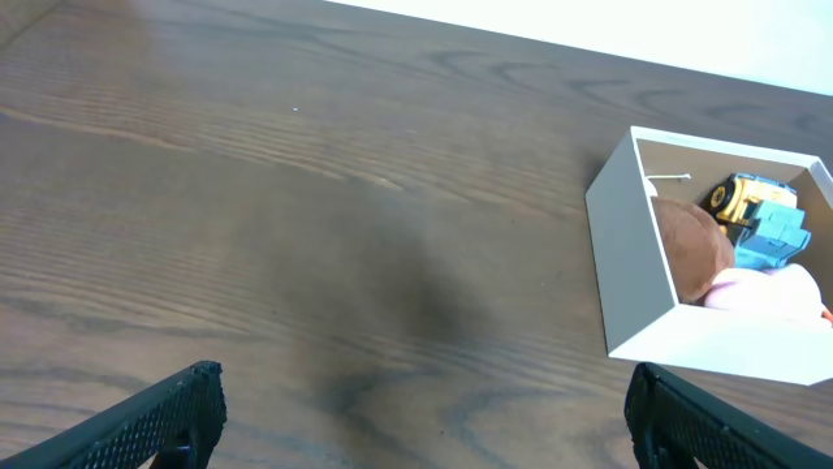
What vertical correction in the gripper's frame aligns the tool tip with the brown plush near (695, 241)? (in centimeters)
down by 8.6 centimeters
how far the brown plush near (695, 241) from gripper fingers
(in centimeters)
34.2 centimeters
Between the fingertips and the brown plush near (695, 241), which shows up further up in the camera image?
the brown plush near (695, 241)
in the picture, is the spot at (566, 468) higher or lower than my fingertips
lower
